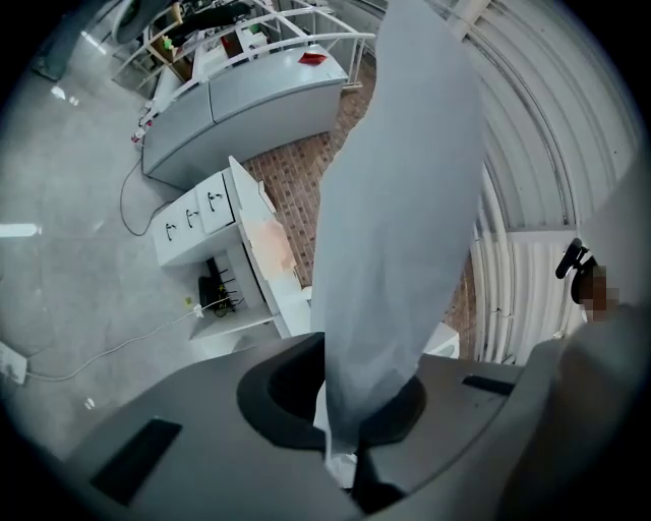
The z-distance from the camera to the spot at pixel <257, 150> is 46 inches.
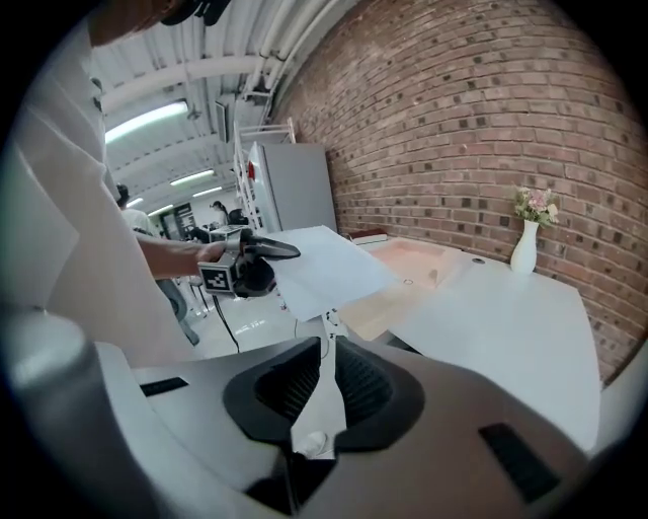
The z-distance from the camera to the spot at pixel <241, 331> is 57 inches.
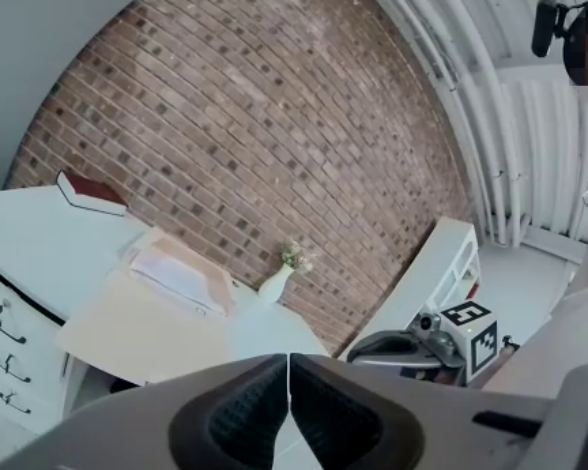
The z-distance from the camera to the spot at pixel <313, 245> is 47 inches.
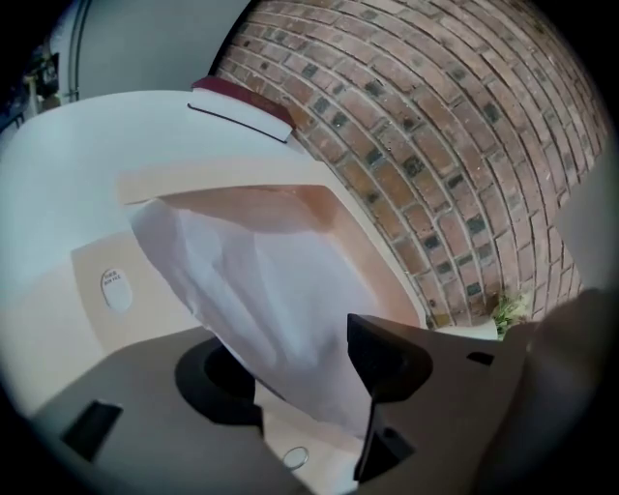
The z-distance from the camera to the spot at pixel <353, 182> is 14 inches.
